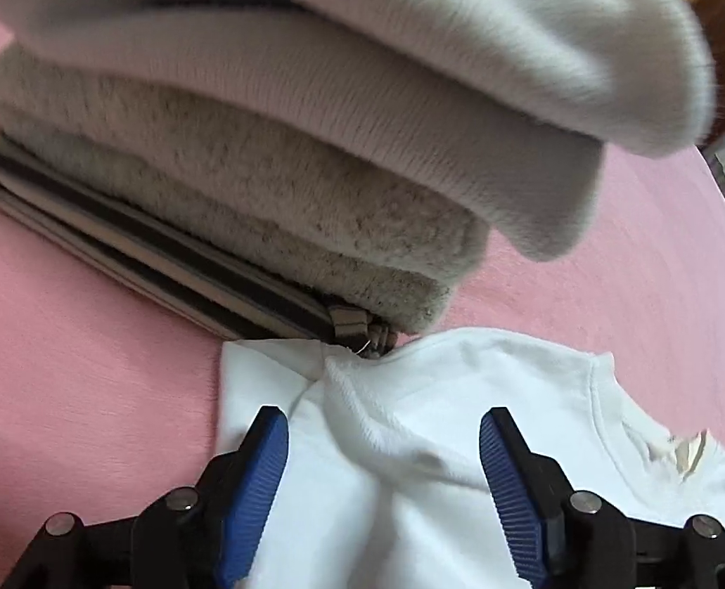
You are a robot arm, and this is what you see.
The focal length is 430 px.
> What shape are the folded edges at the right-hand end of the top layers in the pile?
The folded edges are rounded.
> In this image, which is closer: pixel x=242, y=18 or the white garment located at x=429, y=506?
pixel x=242, y=18
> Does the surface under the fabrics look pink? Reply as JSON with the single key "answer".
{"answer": "yes"}
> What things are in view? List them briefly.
stack of folded fabrics, white garment, pink cover, gripper fingers
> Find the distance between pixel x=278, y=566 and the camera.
about 11.8 cm
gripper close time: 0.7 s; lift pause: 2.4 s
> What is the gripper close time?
The gripper close time is 0.7 s.
